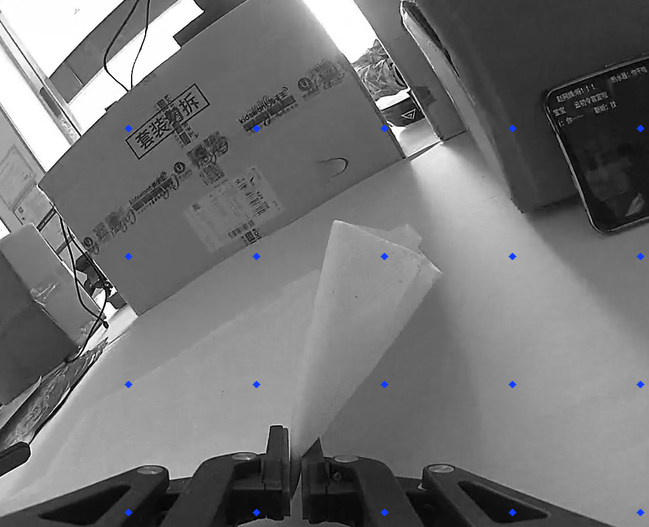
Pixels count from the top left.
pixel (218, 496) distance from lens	71mm
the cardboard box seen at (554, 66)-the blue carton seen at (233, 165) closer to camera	the cardboard box
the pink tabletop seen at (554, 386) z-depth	133mm
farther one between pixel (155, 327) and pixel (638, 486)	pixel (155, 327)
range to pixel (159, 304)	633mm
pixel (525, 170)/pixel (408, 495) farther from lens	pixel (525, 170)
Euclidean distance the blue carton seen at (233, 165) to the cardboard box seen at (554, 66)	436mm
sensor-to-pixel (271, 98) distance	511mm
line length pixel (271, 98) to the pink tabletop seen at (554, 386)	473mm
